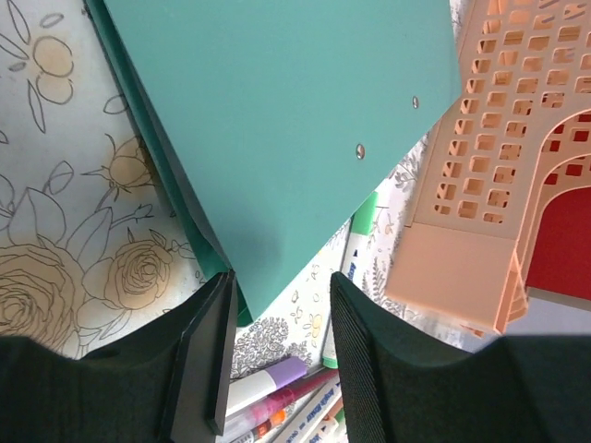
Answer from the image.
Compared to pixel column 69, row 53, how much farther from the lens is pixel column 562, row 255? Use a full sentence. Answer: Behind pixel column 69, row 53, at a greater camera distance, sits pixel column 562, row 255, by 36.2 centimetres.
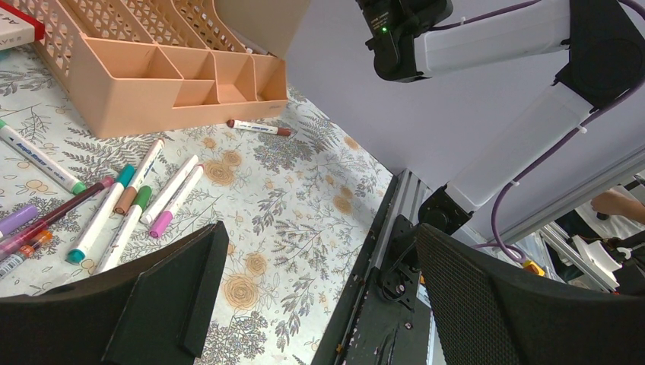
Compared to pixel column 70, row 105, how much farther from the lens is pixel column 300, row 72? Use a full sentence. Answer: Behind pixel column 70, row 105, at a greater camera distance, sits pixel column 300, row 72, by 43.1 centimetres.
